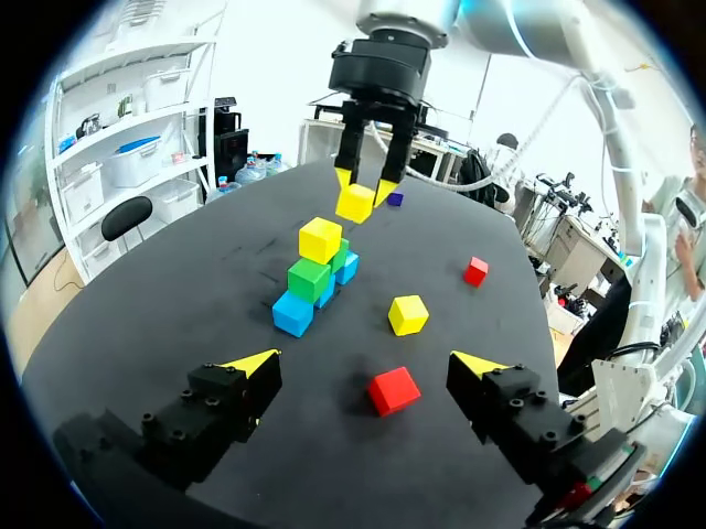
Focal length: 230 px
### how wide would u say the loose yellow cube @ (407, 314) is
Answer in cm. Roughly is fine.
4 cm

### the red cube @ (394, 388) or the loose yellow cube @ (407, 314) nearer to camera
the red cube

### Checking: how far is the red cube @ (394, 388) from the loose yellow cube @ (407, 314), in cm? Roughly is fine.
8 cm

